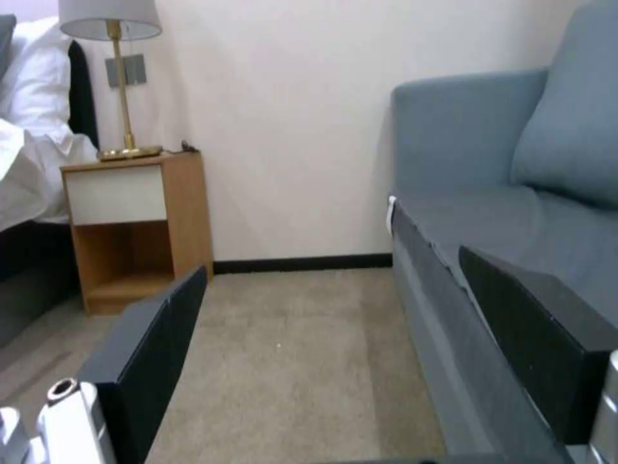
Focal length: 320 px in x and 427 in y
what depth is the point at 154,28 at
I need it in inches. Around 45.9 in.
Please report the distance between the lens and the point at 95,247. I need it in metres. Somewhere near 1.239 m.
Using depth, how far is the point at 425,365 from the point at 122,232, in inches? That's roughly 52.3 in.
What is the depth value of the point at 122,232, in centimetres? About 140.0 cm.
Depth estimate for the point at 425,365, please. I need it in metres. Its depth is about 0.615 m.
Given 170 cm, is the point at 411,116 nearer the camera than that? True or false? true
